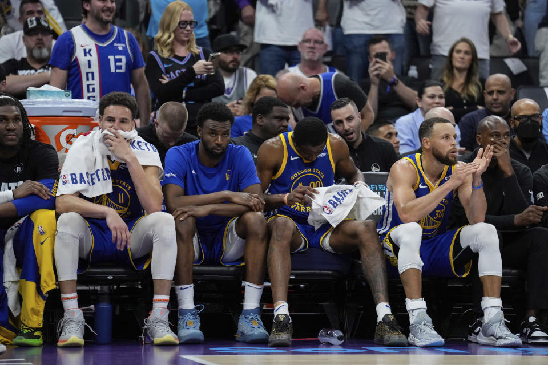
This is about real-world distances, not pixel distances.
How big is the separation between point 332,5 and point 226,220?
33.5 ft

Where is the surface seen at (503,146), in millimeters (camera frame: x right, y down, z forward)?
(1743, -276, 12352)

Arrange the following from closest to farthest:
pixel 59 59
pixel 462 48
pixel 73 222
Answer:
pixel 73 222, pixel 59 59, pixel 462 48

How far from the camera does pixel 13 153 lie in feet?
35.6

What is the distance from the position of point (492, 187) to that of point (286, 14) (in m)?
7.11

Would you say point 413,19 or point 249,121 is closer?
point 249,121

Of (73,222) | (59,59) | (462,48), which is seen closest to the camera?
(73,222)

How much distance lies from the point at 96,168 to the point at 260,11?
8676 millimetres

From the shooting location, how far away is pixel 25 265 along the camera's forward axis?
10.2m

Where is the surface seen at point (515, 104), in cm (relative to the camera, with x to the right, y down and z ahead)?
(212, -68, 1421)

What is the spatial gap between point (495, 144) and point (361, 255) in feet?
6.15

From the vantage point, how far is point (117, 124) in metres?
10.8

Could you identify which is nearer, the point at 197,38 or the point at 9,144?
the point at 9,144

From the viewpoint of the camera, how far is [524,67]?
2006cm

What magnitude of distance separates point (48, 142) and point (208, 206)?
168cm

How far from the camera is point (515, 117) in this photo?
46.5ft

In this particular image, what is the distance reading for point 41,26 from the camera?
16.0 metres

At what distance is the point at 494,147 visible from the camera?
1232 cm

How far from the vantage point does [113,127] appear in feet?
35.4

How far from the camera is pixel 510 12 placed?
2128 cm

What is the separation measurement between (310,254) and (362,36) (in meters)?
7.87

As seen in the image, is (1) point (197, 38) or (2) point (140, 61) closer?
(2) point (140, 61)

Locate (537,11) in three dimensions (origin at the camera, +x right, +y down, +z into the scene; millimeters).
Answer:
(3321, -2162, 20469)
